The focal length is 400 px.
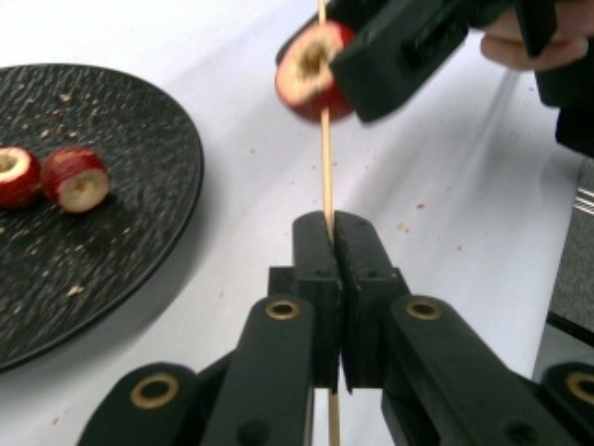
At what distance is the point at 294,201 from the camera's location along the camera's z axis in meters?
0.23

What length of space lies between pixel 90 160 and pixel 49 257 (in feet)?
0.16

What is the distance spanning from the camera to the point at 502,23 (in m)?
0.17

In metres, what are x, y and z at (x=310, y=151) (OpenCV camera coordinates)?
(0.008, -0.045, 0.252)

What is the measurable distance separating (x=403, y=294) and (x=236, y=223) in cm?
15.1

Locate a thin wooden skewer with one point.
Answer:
[325,158]

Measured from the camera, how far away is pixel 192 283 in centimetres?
19.1

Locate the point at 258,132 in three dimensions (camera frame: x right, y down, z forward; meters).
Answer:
(-0.025, -0.058, 0.261)

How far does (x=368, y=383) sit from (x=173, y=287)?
13.4 centimetres

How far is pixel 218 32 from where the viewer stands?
0.34 meters

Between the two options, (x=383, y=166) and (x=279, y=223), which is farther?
(x=383, y=166)

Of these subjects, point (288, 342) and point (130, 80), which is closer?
point (288, 342)

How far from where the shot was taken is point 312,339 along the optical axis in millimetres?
63

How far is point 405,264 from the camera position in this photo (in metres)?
0.20

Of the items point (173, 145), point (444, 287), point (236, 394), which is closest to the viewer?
point (236, 394)

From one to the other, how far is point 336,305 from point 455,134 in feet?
0.75

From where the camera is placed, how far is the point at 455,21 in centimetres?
12.0

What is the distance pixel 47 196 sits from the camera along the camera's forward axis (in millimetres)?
189
